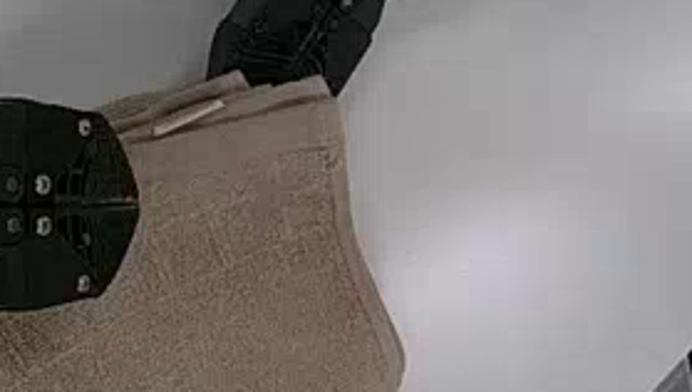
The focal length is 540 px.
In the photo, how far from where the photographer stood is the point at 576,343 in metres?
0.44

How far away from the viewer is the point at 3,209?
0.13 metres

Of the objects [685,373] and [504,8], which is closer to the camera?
[504,8]

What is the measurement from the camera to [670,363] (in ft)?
1.72

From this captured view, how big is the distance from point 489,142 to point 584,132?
0.311ft

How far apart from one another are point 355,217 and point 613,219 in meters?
0.24

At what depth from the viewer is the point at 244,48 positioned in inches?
8.76

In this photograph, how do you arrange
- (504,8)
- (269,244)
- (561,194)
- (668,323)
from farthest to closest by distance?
(668,323)
(561,194)
(504,8)
(269,244)

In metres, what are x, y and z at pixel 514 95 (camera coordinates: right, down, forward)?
(0.111, -0.066, 0.363)

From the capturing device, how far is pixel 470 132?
1.143ft

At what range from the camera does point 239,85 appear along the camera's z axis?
0.22 metres

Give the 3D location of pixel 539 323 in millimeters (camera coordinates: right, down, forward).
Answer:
(146, 97, 414)

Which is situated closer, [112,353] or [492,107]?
[112,353]

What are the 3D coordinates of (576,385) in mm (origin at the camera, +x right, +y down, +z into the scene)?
(189, 156, 450)

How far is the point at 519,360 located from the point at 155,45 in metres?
0.33

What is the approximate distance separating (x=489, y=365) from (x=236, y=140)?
0.27 metres

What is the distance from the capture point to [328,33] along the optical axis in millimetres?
230

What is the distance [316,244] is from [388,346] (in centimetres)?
6.9

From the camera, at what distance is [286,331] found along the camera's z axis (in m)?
0.26

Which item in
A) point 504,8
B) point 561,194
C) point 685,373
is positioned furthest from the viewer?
point 685,373

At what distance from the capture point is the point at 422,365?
35.9cm

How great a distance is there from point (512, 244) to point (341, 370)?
0.571ft

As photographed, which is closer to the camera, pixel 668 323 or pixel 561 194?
pixel 561 194
